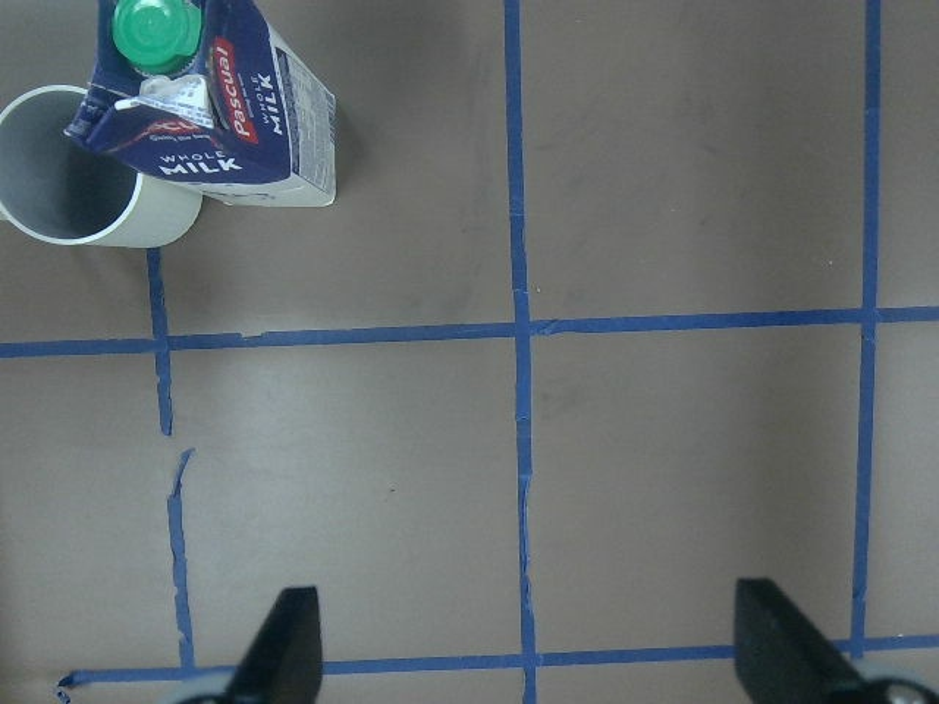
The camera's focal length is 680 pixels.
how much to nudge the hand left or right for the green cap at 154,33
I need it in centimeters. Left 13.2 centimetres.
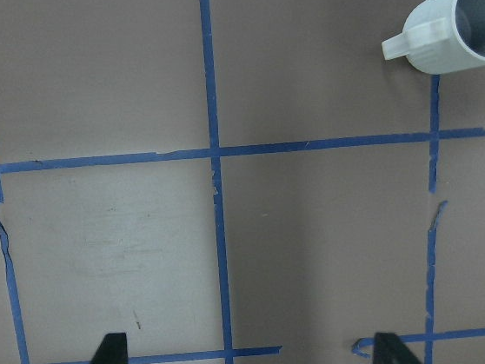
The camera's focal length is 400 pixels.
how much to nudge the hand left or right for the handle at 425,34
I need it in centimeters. Right 16.5 centimetres.
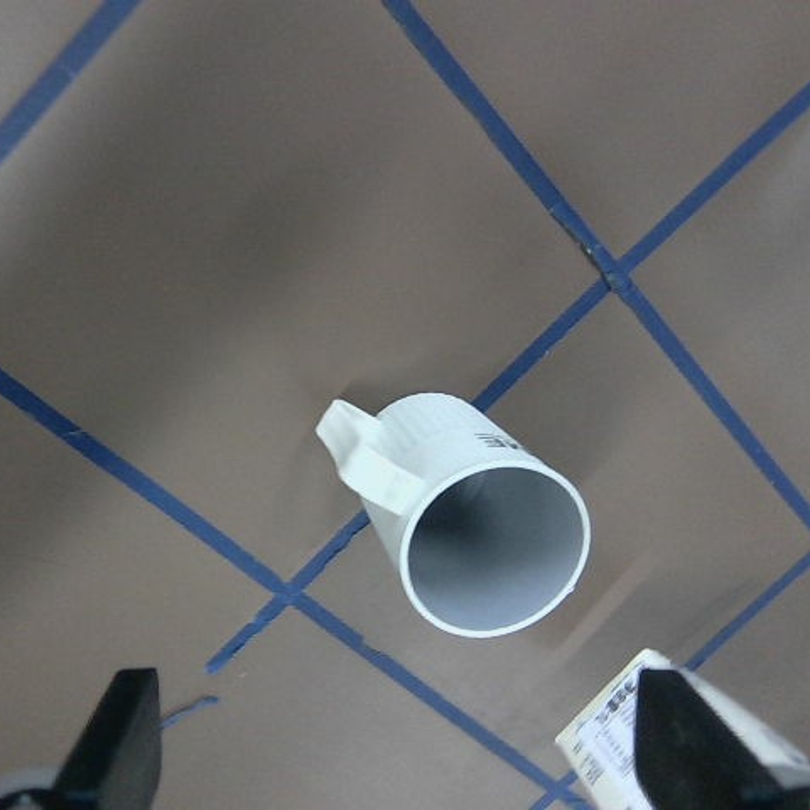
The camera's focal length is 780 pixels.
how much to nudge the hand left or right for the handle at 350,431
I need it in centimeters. Left 0.5 centimetres.
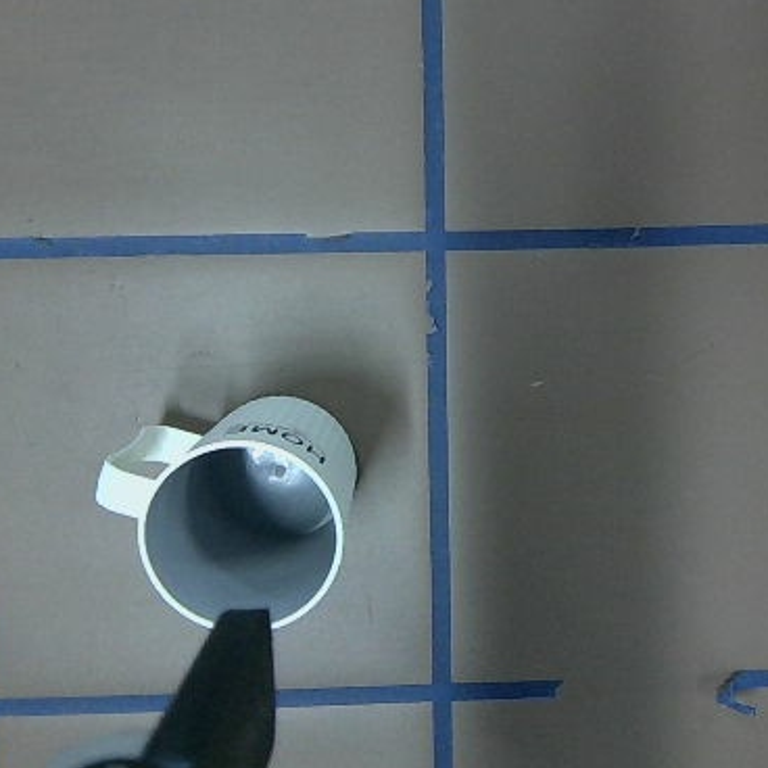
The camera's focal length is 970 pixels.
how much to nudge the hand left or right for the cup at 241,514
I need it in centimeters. Left 14.0 centimetres.
